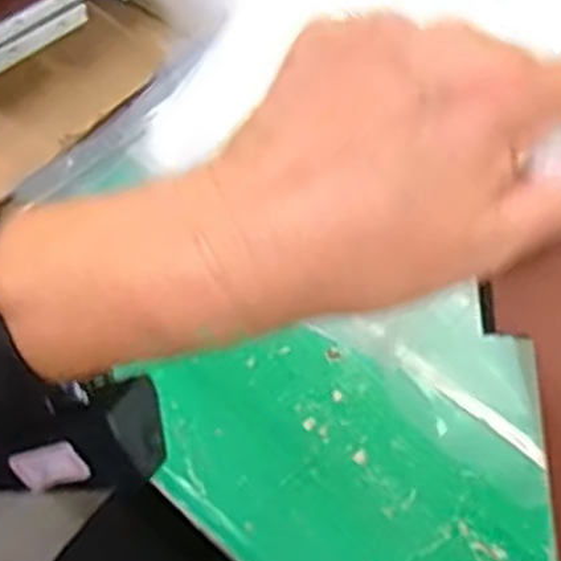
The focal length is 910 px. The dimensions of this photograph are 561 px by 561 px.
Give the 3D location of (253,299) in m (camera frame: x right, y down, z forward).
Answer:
(-0.008, 0.005, 0.252)

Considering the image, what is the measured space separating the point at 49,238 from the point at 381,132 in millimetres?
97

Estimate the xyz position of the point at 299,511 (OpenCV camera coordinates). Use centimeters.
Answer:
(0.9, 12.3, 51.3)

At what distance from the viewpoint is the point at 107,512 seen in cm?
69.6

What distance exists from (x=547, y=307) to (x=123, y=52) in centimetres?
46.8

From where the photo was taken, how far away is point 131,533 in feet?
2.251

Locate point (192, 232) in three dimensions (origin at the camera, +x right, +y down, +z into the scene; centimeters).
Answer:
(-2.4, -1.4, 25.0)

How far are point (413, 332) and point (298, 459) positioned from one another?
112mm

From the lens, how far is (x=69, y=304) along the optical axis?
25.0cm

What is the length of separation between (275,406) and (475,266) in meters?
0.298

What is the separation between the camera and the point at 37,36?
59.5 centimetres

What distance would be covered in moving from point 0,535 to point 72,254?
931mm

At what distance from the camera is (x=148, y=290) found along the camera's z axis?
0.248m

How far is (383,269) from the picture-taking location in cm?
25.5

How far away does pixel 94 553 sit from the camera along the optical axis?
679mm

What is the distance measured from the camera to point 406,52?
252 mm

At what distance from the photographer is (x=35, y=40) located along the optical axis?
59.6cm

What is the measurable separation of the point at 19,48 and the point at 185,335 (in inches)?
15.96
